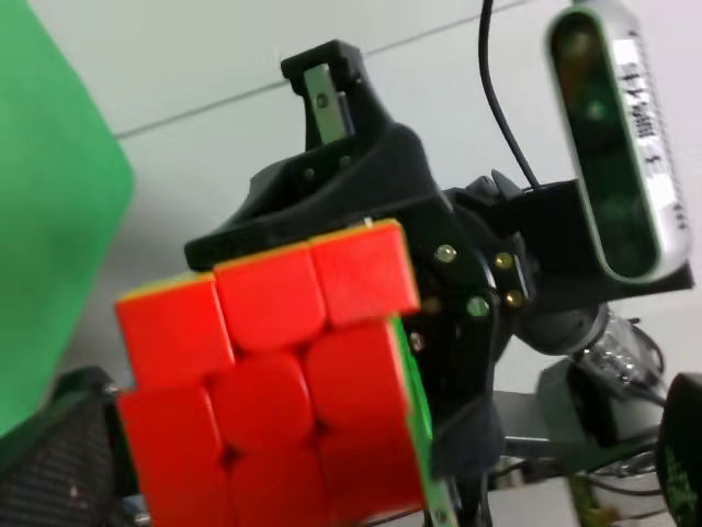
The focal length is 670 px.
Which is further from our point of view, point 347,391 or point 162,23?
point 162,23

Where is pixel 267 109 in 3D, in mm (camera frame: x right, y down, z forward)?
(-72, -131, 579)

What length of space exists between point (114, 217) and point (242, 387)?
46.0cm

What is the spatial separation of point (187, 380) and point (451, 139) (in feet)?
1.63

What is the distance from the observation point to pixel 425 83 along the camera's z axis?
590 millimetres

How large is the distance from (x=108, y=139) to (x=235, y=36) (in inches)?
5.63

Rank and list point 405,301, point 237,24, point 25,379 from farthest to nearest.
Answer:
1. point 237,24
2. point 25,379
3. point 405,301

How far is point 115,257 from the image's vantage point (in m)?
0.66

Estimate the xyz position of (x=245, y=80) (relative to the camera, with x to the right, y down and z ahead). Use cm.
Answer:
(-8.9, -15.2, 57.0)

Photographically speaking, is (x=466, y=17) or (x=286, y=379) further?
(x=466, y=17)

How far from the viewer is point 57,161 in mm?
500

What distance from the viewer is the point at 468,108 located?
598 mm

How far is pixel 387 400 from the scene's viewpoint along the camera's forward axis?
15.1 cm

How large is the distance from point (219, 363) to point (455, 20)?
47.4cm

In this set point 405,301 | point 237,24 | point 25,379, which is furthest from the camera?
point 237,24

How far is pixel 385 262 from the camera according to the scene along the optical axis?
0.491 ft

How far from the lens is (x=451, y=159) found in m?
0.62

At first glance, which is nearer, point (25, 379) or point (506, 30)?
point (25, 379)

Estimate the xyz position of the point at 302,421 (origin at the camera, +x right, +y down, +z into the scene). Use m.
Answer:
(-0.011, 0.037, 0.152)

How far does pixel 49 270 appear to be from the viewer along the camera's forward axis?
47.4cm

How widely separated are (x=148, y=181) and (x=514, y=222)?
462 millimetres

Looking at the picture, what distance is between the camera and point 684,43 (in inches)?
24.20
